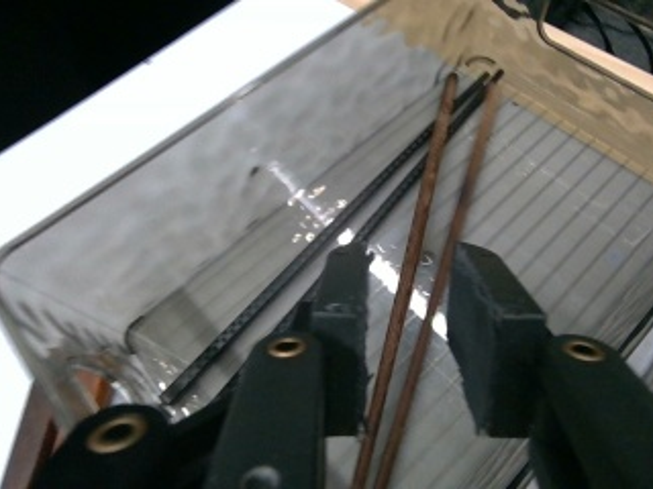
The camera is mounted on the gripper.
Please determine whether point x=15, y=135 is closer to the camera than point x=462, y=176.
[A] Yes
[B] No

B

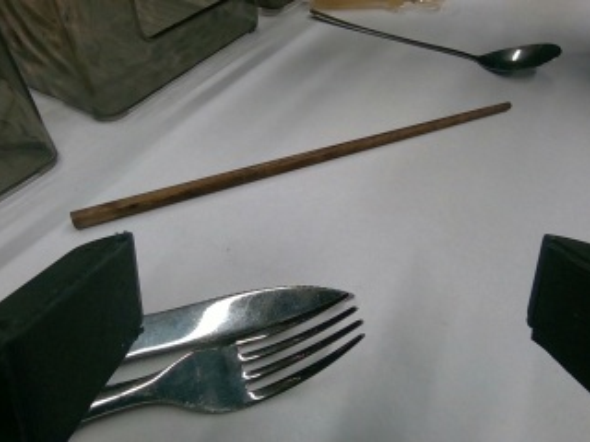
Please determine whether point x=78, y=85 is closer to the camera than point x=54, y=277.
[A] No
[B] Yes

A

